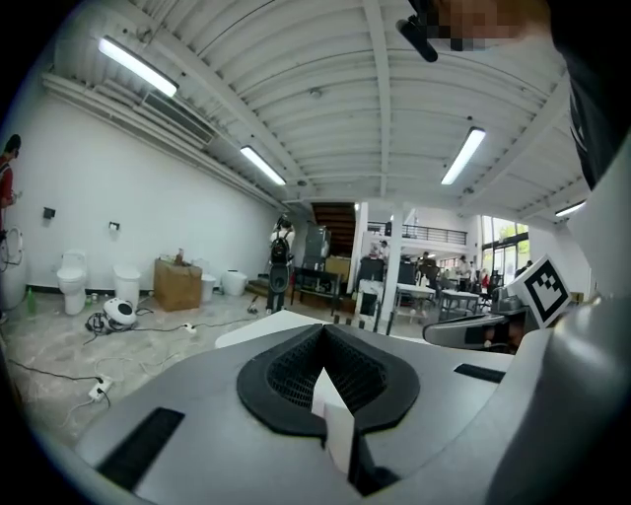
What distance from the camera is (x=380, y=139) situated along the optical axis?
179.6 cm

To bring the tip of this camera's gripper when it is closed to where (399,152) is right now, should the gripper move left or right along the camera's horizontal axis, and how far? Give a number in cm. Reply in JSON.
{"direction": "right", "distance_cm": 124.5}

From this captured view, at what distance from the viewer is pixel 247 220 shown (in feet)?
12.299

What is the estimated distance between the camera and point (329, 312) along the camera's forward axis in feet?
10.196

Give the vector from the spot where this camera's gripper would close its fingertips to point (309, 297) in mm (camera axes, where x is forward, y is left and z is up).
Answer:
(3366, 291, -1070)

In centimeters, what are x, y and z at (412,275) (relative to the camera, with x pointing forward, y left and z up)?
(312.9, -213.6, -58.3)

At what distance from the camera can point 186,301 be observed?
174.8cm

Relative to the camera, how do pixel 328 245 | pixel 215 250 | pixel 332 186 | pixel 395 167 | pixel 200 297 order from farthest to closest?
pixel 328 245, pixel 332 186, pixel 215 250, pixel 395 167, pixel 200 297

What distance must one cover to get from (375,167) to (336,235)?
108.09 inches

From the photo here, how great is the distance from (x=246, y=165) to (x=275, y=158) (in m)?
0.814

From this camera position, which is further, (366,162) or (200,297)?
(366,162)

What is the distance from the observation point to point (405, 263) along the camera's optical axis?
3204 millimetres

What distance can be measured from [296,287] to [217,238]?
2176 millimetres

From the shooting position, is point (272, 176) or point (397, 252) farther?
point (397, 252)

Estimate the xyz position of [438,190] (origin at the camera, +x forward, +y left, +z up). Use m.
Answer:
(2.649, -2.585, 1.323)

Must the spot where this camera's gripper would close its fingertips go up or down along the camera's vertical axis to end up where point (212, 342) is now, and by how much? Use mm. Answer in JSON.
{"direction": "down", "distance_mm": 972}

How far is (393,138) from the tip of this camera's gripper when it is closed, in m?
2.531

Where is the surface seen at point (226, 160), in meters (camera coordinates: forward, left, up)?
(2.655, 2.084, 1.997)

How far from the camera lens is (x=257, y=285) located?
148.75 inches

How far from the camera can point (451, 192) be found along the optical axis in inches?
100.55

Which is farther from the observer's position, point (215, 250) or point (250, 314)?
point (215, 250)

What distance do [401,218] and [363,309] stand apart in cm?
214.0

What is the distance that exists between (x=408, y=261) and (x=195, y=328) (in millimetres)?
4078

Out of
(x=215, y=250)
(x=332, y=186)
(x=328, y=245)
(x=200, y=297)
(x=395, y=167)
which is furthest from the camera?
(x=328, y=245)

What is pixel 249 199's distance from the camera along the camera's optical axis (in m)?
3.708

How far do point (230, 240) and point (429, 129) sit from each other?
4.300 m

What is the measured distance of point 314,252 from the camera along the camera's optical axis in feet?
12.877
